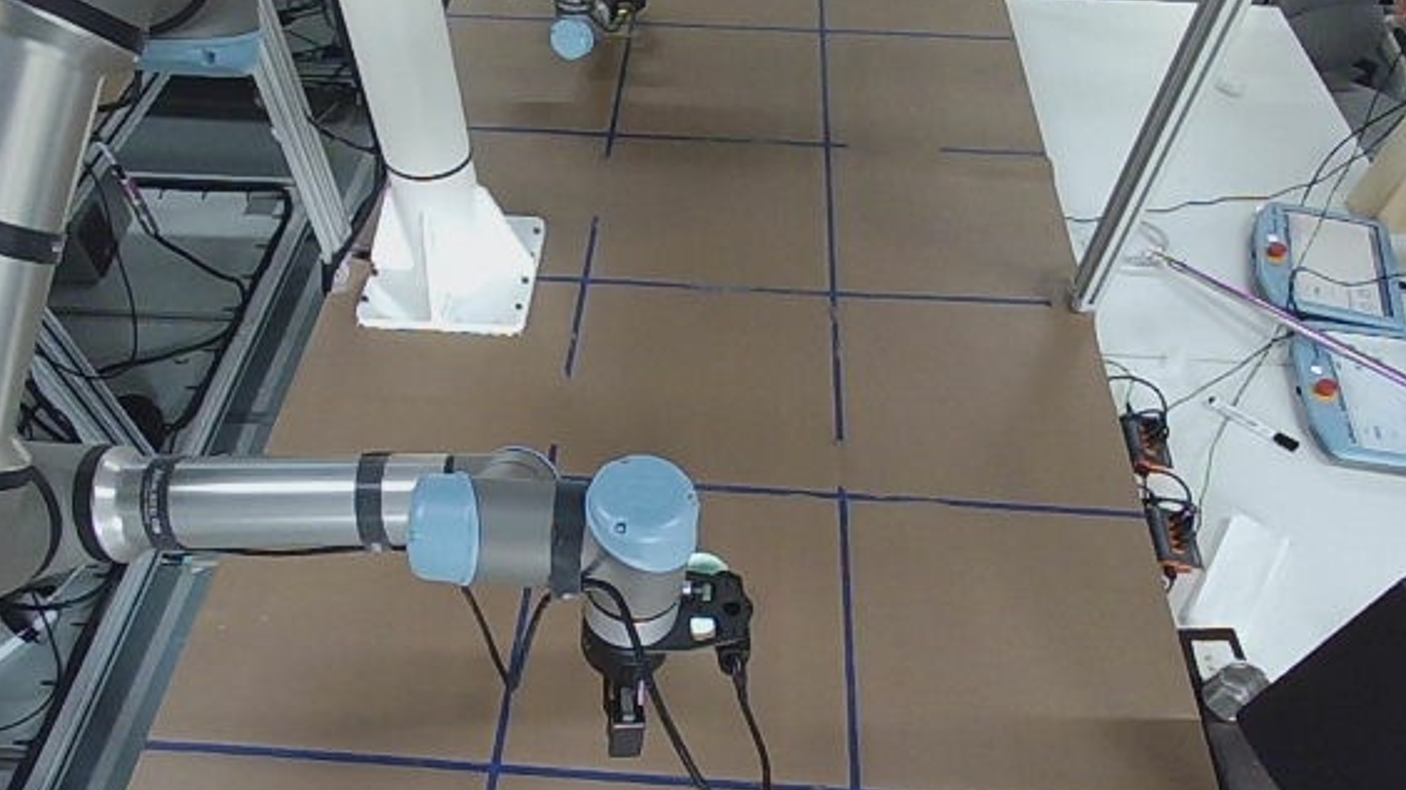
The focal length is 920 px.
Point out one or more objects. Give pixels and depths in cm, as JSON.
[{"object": "grabber reacher tool", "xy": [1217, 282], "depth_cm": 164.2}, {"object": "silver metal cylinder", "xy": [1232, 686], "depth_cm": 109.9}, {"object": "black laptop", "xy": [1367, 733], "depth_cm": 82.4}]
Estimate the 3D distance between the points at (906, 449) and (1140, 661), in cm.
40.0
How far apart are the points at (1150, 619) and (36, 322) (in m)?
1.17
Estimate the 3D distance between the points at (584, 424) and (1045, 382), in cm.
68.2
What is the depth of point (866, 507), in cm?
122.8
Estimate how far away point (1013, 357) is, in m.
1.39
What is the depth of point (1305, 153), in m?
1.86
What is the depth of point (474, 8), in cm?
196.5
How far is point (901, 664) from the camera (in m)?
1.10
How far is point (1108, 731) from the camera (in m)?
1.05
